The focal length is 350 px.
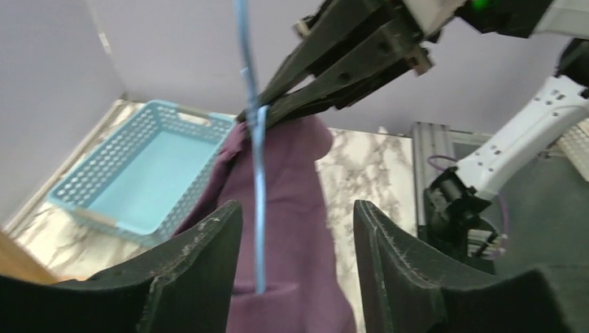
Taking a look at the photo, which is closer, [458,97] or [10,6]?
[10,6]

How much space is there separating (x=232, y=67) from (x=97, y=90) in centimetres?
32.2

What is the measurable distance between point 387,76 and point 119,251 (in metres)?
0.566

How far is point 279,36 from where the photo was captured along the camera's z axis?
0.757m

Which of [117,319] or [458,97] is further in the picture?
[458,97]

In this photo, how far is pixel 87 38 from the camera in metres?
0.797

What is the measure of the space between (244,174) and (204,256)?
20.3 cm

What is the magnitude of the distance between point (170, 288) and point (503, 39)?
2.577 ft

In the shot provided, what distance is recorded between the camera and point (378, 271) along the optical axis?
8.9 centimetres

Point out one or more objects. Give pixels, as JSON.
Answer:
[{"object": "blue hanger", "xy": [259, 201]}]

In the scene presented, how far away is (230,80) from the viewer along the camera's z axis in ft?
2.841

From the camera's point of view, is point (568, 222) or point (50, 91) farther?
point (50, 91)

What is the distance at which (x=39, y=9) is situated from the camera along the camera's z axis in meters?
0.673

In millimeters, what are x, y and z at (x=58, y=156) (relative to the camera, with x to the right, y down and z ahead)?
(-497, -22, 767)

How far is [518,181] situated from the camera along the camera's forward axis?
724 millimetres

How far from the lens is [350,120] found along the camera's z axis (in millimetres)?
873

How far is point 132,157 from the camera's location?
29.94 inches

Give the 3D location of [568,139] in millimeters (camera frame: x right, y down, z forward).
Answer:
(624, -62, 756)
